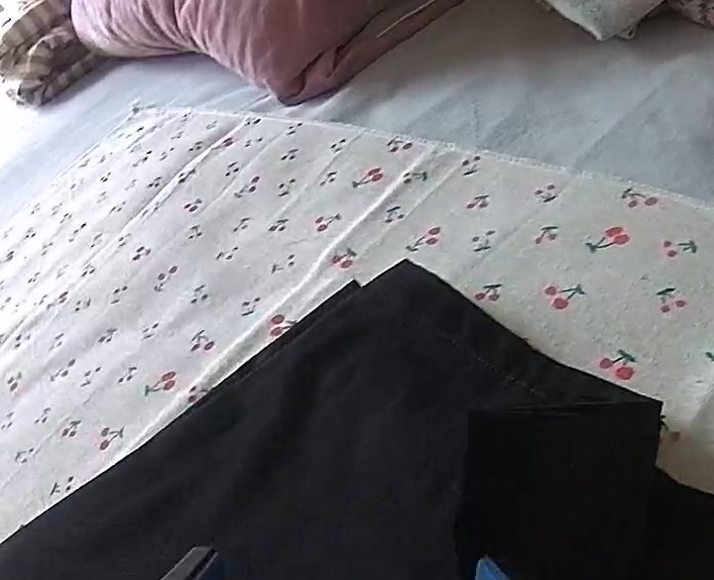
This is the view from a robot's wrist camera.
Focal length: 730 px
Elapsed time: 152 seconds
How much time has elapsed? The elapsed time is 152 seconds.
Which one is farther, camera-wise: the spot at pixel [345, 405] or the spot at pixel [43, 365]? The spot at pixel [43, 365]
whats closer to the camera the black pants at [334, 474] or the spot at pixel [82, 476] The black pants at [334, 474]
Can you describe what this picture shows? A folded black garment lies on a cherry-print cloth spread over a pale sheet, with a pinkish cushion and other fabric items at the top.
The black pants at [334, 474] from the spot at pixel [713, 526], distance? 0.132 m
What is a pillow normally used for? Resting the head on
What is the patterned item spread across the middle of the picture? It is a white cloth printed with small red cherries.
